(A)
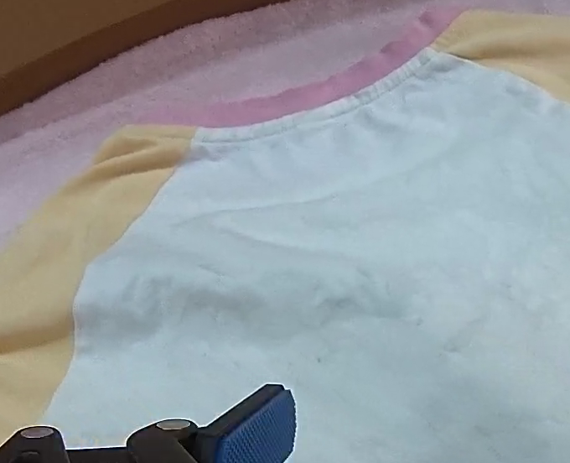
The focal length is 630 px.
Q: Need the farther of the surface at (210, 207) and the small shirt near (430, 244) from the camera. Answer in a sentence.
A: Seen from the camera, of the surface at (210, 207) and the small shirt near (430, 244) the further one is the surface at (210, 207).
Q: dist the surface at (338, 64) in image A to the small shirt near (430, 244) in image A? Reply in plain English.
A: Straight-line distance, the surface at (338, 64) in image A to the small shirt near (430, 244) in image A: 101 mm.
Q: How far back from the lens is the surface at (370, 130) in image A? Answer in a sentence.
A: Measured from the camera, the surface at (370, 130) in image A is 261 mm away.
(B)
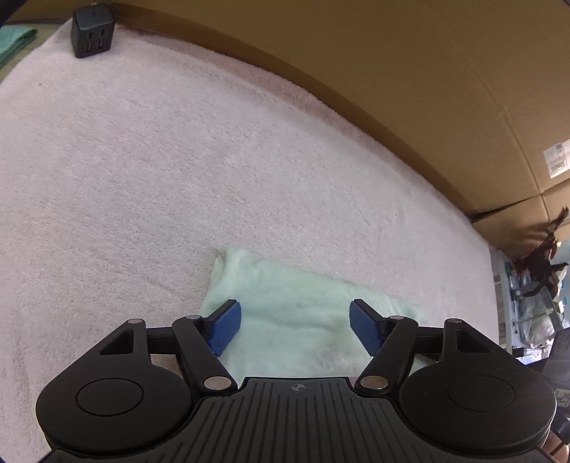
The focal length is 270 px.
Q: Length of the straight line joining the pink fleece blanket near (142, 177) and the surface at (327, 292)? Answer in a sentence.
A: In the real scene, the pink fleece blanket near (142, 177) and the surface at (327, 292) are separated by 169 mm, point to point.
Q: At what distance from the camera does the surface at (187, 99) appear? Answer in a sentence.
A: From the look of it, the surface at (187, 99) is 209 mm from the camera.
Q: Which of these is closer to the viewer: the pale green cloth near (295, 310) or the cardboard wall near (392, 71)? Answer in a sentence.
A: Between the cardboard wall near (392, 71) and the pale green cloth near (295, 310), the nearer to the camera turns out to be the pale green cloth.
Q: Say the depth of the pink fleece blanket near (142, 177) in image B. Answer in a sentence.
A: Relative to the camera, the pink fleece blanket near (142, 177) in image B sits at a depth of 170 mm.
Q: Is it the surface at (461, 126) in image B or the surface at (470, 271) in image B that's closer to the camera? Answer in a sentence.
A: Between the surface at (461, 126) in image B and the surface at (470, 271) in image B, the lens is nearest to the surface at (461, 126) in image B.
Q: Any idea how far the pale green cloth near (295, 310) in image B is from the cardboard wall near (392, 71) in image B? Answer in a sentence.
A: The pale green cloth near (295, 310) in image B and the cardboard wall near (392, 71) in image B are 262 mm apart.
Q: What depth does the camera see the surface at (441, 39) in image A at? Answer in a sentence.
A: The surface at (441, 39) in image A lies at roughly 259 mm from the camera.
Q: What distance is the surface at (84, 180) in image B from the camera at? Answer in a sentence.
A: The camera is separated from the surface at (84, 180) in image B by 144 mm.
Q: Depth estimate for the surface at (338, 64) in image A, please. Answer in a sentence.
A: The surface at (338, 64) in image A appears at a camera distance of 275 mm.
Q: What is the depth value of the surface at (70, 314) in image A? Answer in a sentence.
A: The surface at (70, 314) in image A has a depth from the camera of 249 mm.
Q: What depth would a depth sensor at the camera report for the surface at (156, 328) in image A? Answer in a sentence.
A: Along the camera's viewing axis, the surface at (156, 328) in image A is 233 mm out.
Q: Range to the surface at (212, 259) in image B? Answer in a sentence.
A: Looking through the camera, the surface at (212, 259) in image B is about 183 mm away.
